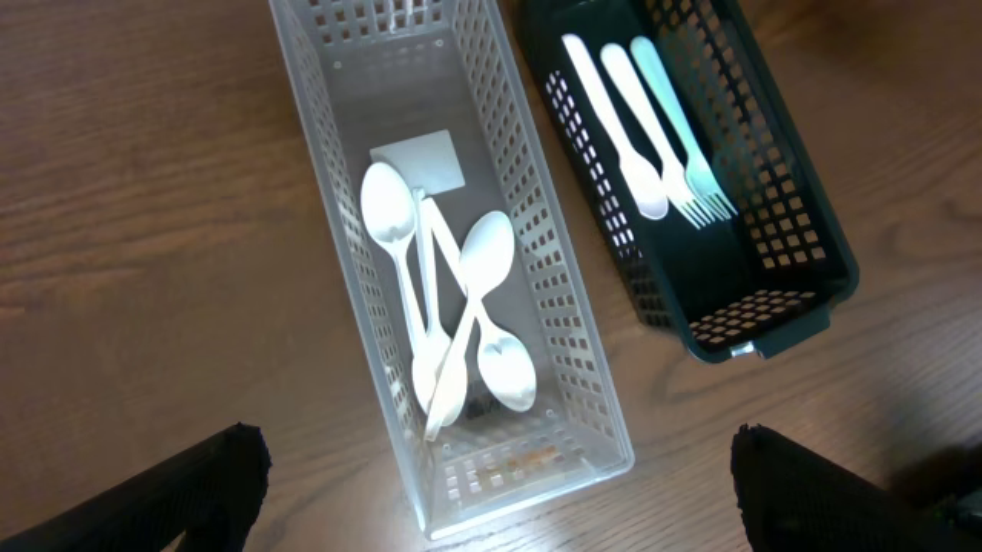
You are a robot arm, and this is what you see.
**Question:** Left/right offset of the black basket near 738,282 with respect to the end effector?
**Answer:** Right 18.9 centimeters.

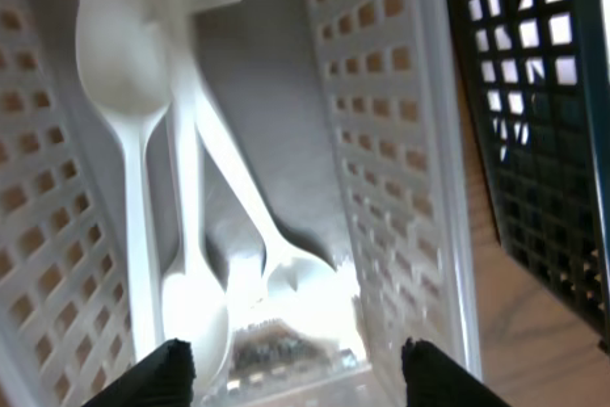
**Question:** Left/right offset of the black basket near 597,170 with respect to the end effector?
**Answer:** Right 8.7 centimeters.

